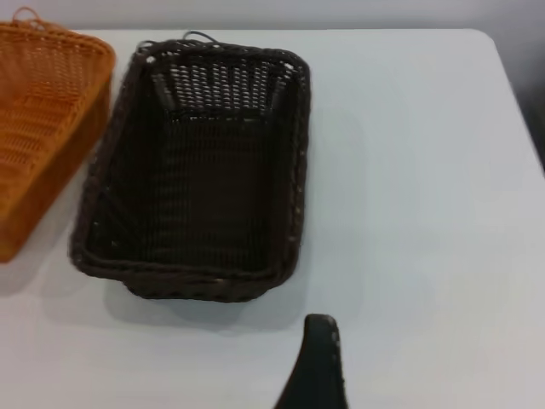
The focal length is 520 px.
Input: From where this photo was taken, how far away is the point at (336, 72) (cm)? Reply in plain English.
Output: The distance from the camera to the point at (336, 72) is 68.4 cm.
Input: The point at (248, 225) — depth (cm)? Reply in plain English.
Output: In this image, the depth of the point at (248, 225) is roughly 55.1 cm.
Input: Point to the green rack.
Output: I don't see any green rack in this image.
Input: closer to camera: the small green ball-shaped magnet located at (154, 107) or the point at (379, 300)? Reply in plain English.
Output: There isn't a small green ball-shaped magnet in this view.
